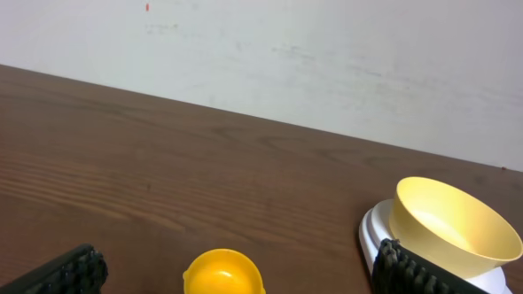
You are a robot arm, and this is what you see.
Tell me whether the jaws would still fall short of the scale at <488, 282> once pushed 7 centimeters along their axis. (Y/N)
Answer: Y.
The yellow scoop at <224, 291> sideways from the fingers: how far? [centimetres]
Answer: Left: 1.4 centimeters.
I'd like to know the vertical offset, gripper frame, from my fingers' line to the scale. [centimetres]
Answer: Down: 16.6 centimeters.
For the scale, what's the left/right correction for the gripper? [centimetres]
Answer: Right: 25.0 centimeters.
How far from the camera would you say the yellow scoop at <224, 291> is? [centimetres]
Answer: Approx. 25.2 centimeters.
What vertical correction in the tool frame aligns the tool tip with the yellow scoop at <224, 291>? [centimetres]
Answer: Down: 14.3 centimeters.
